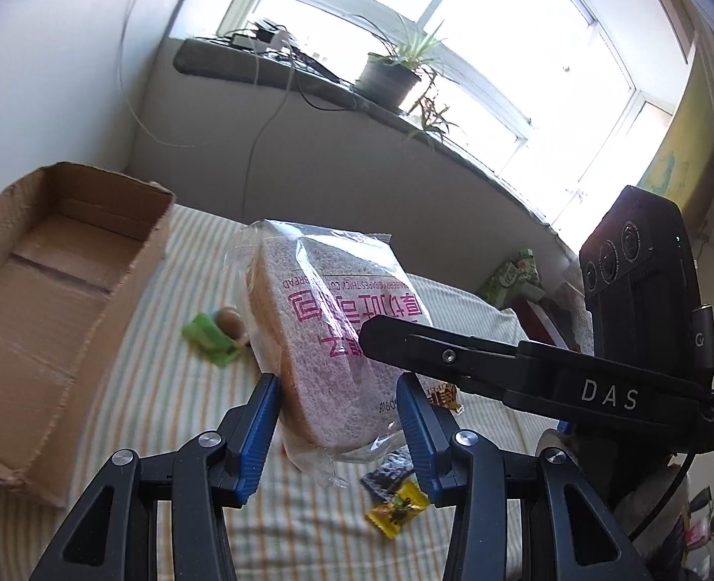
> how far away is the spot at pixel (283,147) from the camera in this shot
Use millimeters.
595
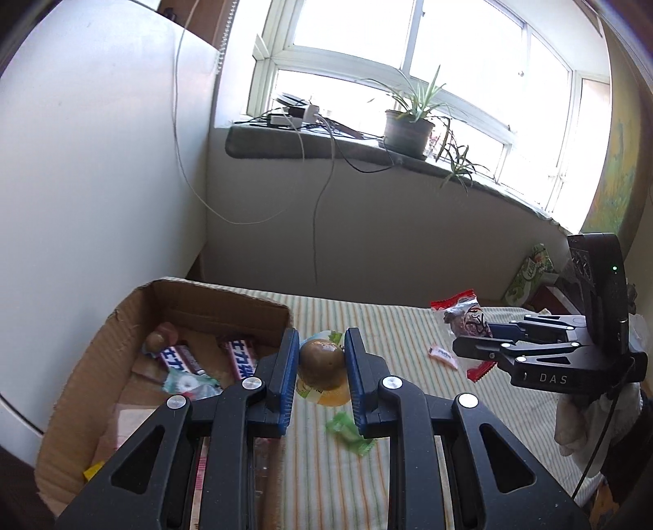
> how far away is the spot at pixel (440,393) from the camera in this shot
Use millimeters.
243
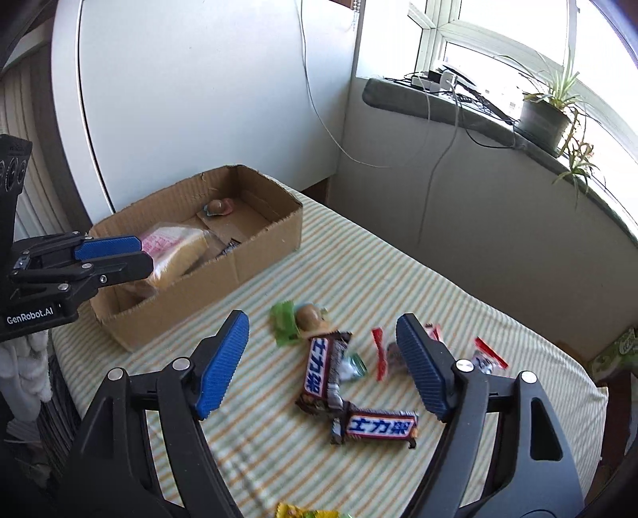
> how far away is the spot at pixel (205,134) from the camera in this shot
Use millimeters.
341
